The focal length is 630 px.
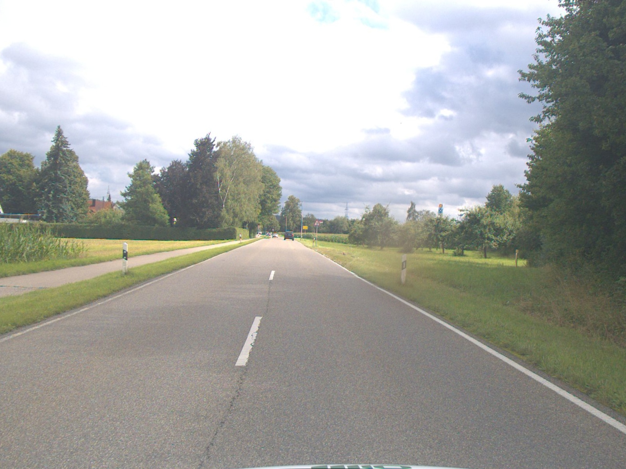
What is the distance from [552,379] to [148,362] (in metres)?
4.52

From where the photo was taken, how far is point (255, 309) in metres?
12.2

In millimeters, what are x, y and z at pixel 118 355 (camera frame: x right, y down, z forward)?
(-2378, 1403, 7780)

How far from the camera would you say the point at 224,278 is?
19.0 metres

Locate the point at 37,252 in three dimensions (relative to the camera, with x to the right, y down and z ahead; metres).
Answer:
(-12.25, 0.76, 28.42)

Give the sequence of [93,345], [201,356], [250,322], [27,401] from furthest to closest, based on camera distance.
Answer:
[250,322] → [93,345] → [201,356] → [27,401]

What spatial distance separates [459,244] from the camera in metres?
74.9

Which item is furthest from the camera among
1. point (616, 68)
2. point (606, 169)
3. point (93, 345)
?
point (606, 169)

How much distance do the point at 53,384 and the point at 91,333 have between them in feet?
9.99

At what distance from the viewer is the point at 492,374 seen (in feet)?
22.6

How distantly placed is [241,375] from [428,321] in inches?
193

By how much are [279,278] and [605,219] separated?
9328 mm

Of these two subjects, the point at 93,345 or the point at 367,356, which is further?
the point at 93,345

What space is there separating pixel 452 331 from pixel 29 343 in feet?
19.9

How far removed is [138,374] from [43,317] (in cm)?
463

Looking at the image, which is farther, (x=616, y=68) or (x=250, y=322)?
(x=616, y=68)

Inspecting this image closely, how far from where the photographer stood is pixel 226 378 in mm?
6655

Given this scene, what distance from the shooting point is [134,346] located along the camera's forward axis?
837 centimetres

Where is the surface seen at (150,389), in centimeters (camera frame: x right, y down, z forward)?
(-159, 144, 620)

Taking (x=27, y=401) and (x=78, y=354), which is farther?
(x=78, y=354)

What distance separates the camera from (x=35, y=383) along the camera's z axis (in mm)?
6386

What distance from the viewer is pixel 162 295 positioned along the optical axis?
14.5 meters

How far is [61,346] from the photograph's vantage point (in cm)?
839
